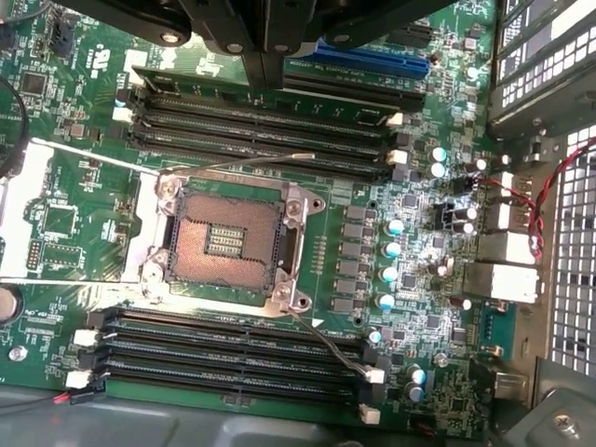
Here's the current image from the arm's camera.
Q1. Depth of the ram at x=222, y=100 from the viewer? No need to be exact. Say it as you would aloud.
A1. Twenty-one centimetres.

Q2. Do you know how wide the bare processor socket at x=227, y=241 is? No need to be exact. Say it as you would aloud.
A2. Six centimetres.

